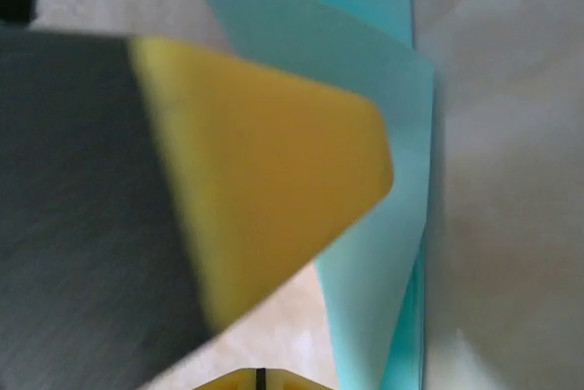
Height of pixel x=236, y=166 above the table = 59 millimetres
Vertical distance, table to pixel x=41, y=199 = 79 millimetres
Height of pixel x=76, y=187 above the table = 75 millimetres
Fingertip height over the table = 39 millimetres
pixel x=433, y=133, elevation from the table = 0 millimetres
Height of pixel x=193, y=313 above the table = 67 millimetres
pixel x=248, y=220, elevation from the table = 59 millimetres
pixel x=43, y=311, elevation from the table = 81 millimetres
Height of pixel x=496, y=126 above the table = 0 millimetres
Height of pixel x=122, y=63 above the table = 69 millimetres
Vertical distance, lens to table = 85 millimetres
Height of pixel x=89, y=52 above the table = 72 millimetres
